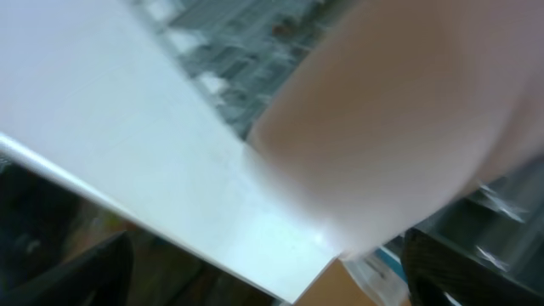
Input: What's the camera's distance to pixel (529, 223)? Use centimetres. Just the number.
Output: 22.5
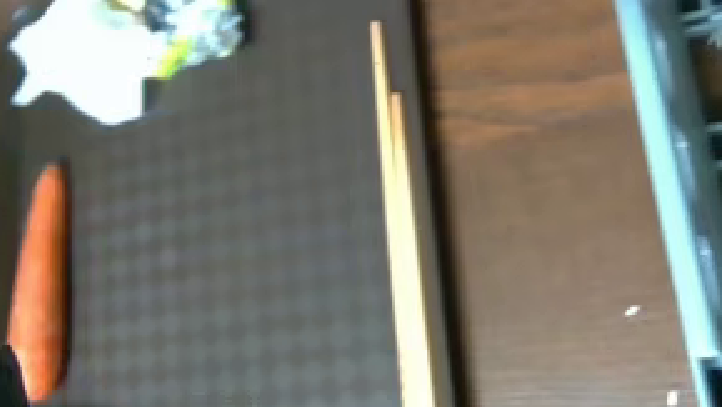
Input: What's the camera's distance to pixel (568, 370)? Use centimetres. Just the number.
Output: 36.4
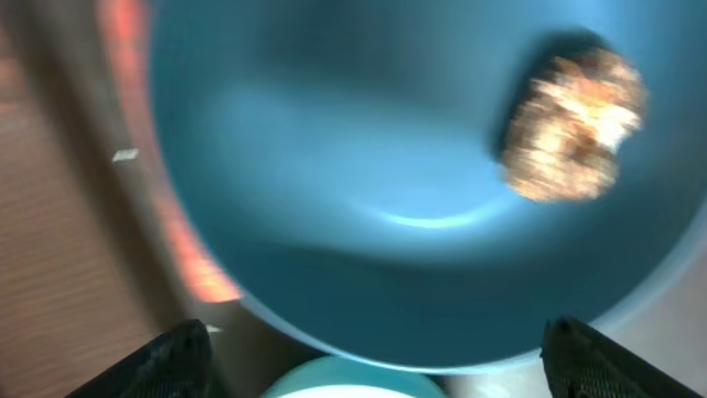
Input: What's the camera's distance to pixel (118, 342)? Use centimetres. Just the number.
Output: 22.2
